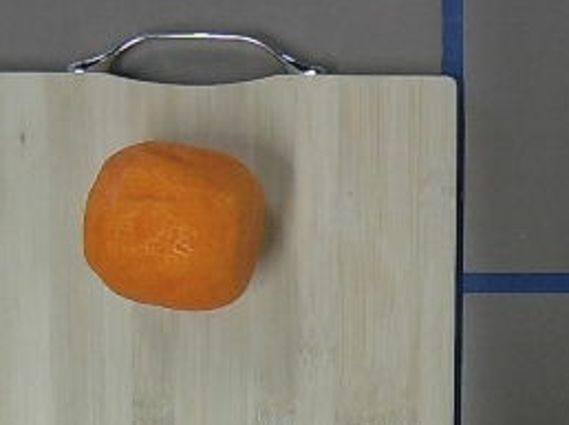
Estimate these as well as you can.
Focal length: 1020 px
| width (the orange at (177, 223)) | 8 centimeters. |
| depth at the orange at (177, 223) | 41 centimeters. |
